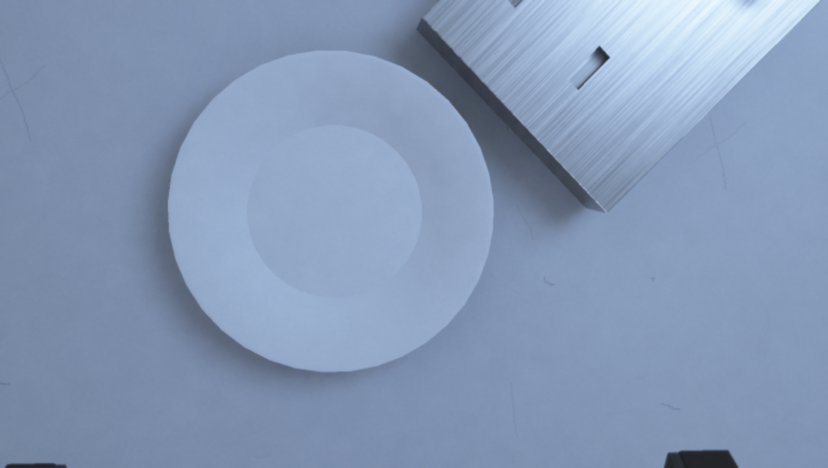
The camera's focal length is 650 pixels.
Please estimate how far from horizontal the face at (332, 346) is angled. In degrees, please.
29

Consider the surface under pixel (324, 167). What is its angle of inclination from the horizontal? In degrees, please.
0

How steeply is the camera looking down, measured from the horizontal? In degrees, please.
81

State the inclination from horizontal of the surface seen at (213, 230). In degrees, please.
29

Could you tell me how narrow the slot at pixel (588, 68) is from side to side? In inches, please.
0.3

